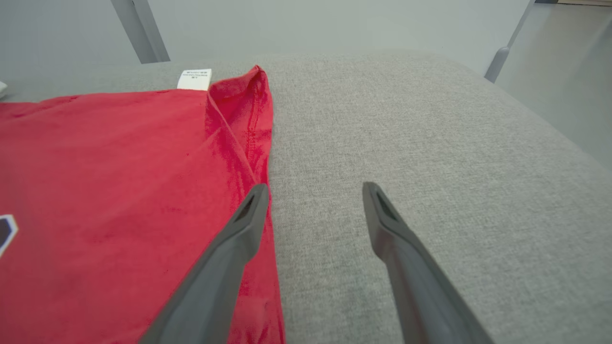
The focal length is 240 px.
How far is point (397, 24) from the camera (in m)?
0.59
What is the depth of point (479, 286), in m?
0.11
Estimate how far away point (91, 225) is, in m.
0.12
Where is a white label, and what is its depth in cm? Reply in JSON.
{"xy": [194, 79], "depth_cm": 21.9}
